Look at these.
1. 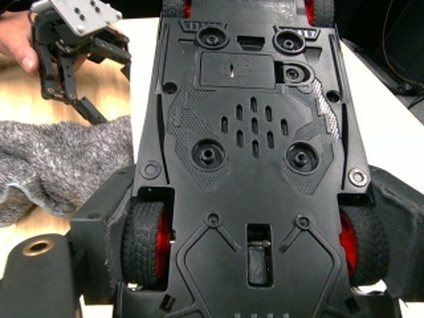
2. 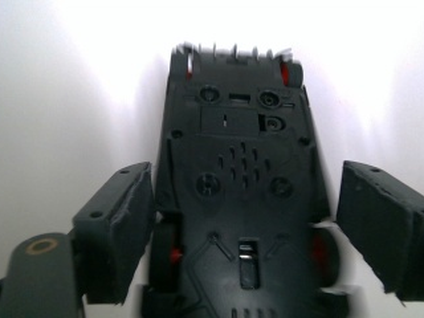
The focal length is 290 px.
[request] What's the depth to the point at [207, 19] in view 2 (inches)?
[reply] Somewhere near 7.4 in.
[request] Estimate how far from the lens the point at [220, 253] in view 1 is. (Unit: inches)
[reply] It's about 2.8 in away.
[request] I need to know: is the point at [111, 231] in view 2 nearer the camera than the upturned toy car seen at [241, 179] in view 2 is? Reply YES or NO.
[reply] YES.
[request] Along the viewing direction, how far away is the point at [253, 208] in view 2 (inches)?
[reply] 3.7 in, roughly.
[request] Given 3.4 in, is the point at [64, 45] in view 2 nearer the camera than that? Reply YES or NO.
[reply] NO.
